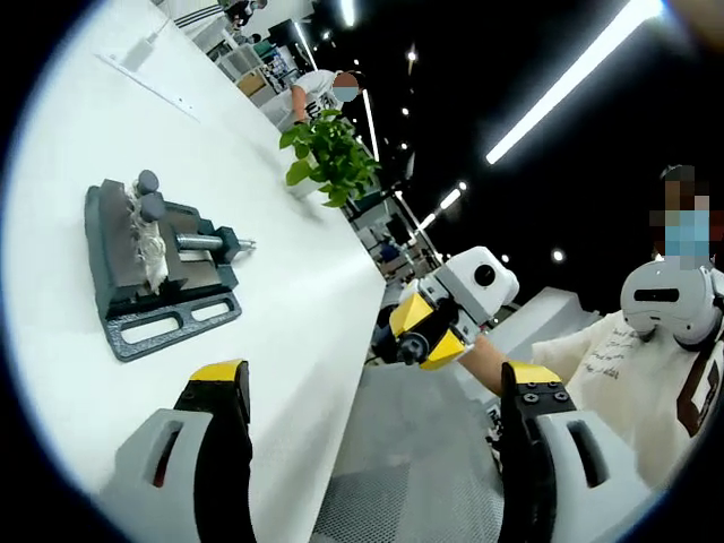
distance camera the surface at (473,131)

From the lens, the surface at (473,131) is about 2998 mm away.

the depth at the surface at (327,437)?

The z-distance from the camera to the surface at (327,437) is 214 mm.

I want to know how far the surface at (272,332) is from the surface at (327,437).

In the real scene, the surface at (272,332) and the surface at (327,437) are separated by 139 mm, point to point.

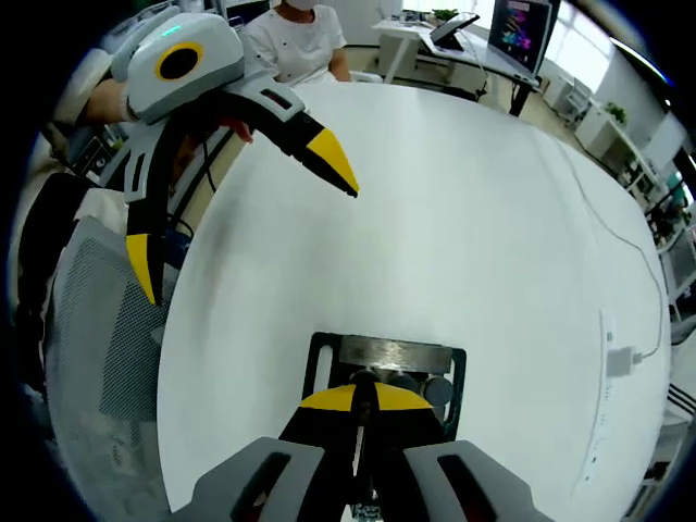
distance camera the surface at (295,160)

From the lens, the surface at (295,160) is about 272 mm away.

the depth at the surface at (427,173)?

The z-distance from the camera to the surface at (427,173) is 263 mm.

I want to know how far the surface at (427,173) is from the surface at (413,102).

In the real scene, the surface at (427,173) and the surface at (413,102) are separated by 211 mm, point to point.

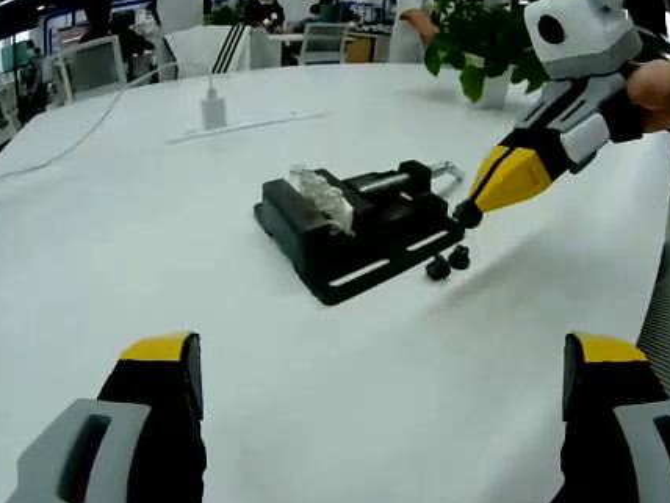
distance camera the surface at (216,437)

From the lens, the surface at (216,437) is about 147 mm away.

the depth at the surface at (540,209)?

The z-distance from the camera to the surface at (540,209) is 327 mm.

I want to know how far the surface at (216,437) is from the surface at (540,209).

In the real scene, the surface at (216,437) and the surface at (540,209) are separated by 377 mm, point to point.

